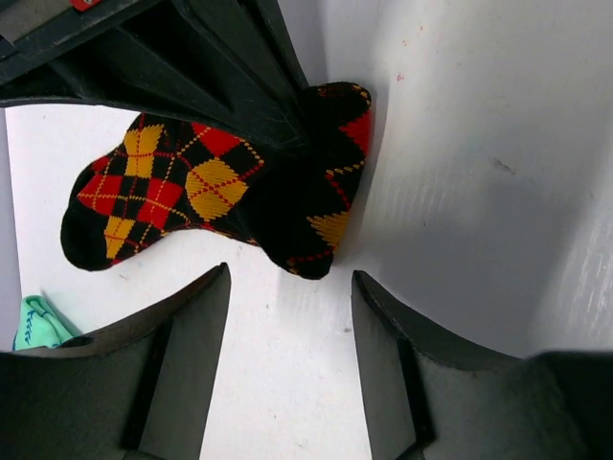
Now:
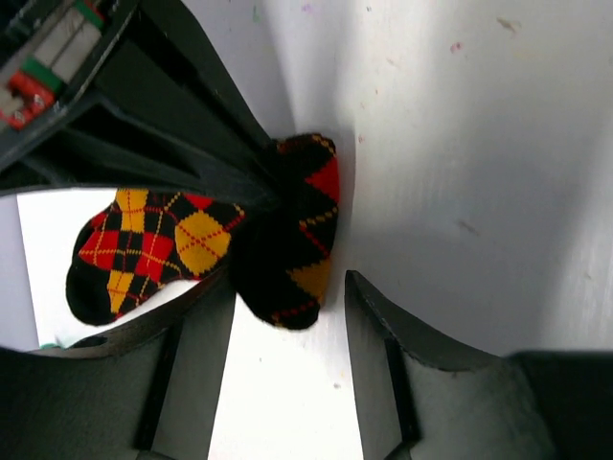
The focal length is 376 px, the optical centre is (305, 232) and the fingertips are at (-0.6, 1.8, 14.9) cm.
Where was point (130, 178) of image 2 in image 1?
[160, 103]
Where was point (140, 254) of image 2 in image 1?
[144, 200]
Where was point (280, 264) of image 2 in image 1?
[301, 211]
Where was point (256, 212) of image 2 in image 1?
[280, 158]
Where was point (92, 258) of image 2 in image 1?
[91, 202]
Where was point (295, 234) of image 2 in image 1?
[321, 182]
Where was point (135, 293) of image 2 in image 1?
[135, 240]
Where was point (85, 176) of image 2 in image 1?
[115, 94]
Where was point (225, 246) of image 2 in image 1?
[239, 195]
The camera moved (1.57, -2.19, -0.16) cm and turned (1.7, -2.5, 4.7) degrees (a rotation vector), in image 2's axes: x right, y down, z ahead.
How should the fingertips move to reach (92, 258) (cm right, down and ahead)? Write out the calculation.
Match in image 1: (91, 202)
Lens distortion: small
Without the rotation = (91, 202) rotated by (-1.7, 2.5, -4.7) degrees = (111, 230)
Shift in y = 230 - 258 = -28 px
Pixels from centre = 230 - 232 = -2 px
Depth = (focal length * move down - pixels from centre * move ahead) / shift = (376 * (-2.19) - (-2) * (-0.16)) / (-28) = (-823.44 - 0.32) / (-28) = -823.76 / (-28) = 29.4 cm
Right of the camera = (x - centre x) * depth / focal length = (92 - 305) * 29.4 / 376 = -16.7 cm
Down from the camera = (y - centre y) * depth / focal length = (258 - 232) * 29.4 / 376 = 2.0 cm
Offset = (right, down, depth) - fingertips = (-16.7, 2.0, 29.4) - (-0.6, 1.8, 14.9) = (-16.1, 0.2, 14.5) cm
Would closing now pinch that exact spot? no
